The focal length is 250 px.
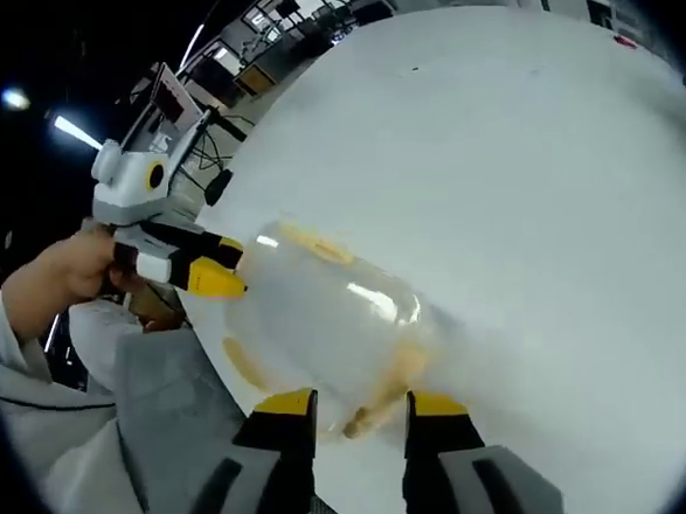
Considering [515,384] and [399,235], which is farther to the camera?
[399,235]

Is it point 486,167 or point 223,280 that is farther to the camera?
point 486,167

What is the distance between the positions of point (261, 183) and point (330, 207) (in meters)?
0.209

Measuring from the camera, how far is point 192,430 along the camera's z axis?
21.2 cm

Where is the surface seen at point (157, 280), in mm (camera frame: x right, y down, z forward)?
(-151, 16, 157)

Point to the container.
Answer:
(332, 306)

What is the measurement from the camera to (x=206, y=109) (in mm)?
569

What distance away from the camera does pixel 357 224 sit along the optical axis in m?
0.259

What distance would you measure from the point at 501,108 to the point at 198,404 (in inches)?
22.00

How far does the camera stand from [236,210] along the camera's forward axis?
1.468 ft

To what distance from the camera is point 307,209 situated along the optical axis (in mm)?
316

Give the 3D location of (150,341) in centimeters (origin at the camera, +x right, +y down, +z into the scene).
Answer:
(-35.2, 14.4, 32.4)

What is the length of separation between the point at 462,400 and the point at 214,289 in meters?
0.204

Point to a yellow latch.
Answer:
(376, 408)

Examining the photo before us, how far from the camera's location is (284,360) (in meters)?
0.217

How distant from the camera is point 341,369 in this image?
17.5 cm

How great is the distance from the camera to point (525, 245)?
0.512ft

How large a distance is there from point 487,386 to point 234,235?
0.428 meters

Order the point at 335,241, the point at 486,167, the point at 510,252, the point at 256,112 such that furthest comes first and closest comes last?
the point at 256,112 → the point at 335,241 → the point at 486,167 → the point at 510,252
